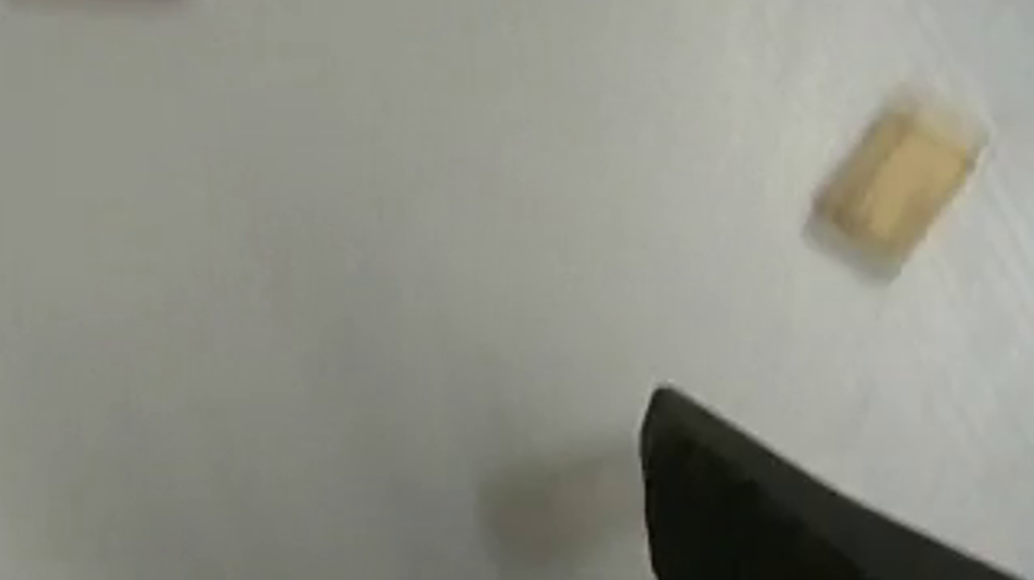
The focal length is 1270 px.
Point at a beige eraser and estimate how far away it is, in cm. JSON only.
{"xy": [909, 166], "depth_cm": 29.0}
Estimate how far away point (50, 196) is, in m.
0.359
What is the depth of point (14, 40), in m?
0.365
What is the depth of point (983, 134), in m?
0.296
